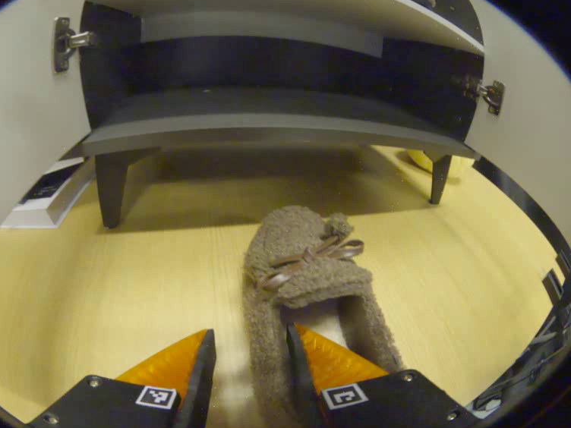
Where along the depth axis is the surface at (199, 328), counting from the camera in mm? Roughly is fine. Say it as you would aloud.
one hundred fifty-two millimetres
between the surface at (194, 203) and the surface at (337, 124) which is further from camera
the surface at (194, 203)
which of the surface at (378, 247) and the surface at (84, 136) does the camera see from farther away
the surface at (378, 247)
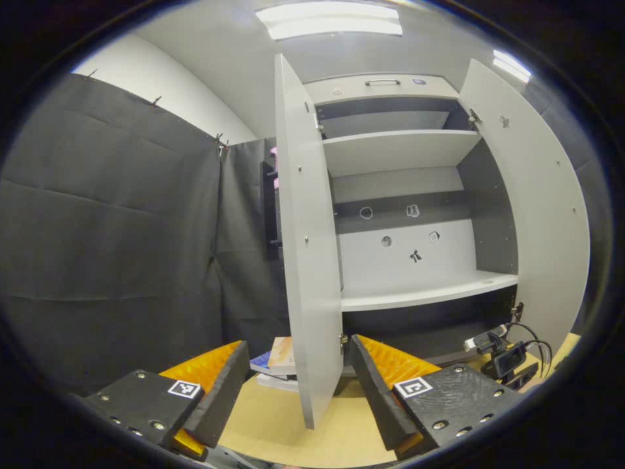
Where along the depth axis is the surface at (441, 231), counting from the camera in mm? Roughly is fine. Say it as you would aloud.
five hundred ninety-seven millimetres
between the surface at (415, 344) and the surface at (215, 122) which is further from camera
the surface at (215, 122)
which of the surface at (385, 272) and the surface at (293, 113) does the camera see from farther away
the surface at (385, 272)
